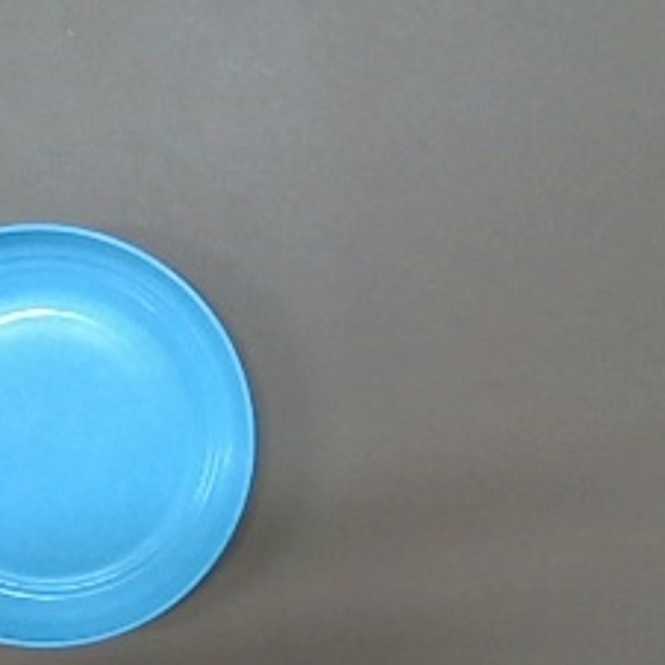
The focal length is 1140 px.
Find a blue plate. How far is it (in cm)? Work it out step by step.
Location: (36, 419)
Endpoints: (41, 228), (41, 645)
Size in pixels = 645 − 228 = 417 px
Actual size ≈ 19.6 cm
Depth = focal length × actual size ÷ size in pixels = 1140 × 19.6 ÷ 417 = 53.6 cm
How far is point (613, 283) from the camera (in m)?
0.535
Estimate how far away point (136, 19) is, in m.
0.521
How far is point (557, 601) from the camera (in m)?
0.559
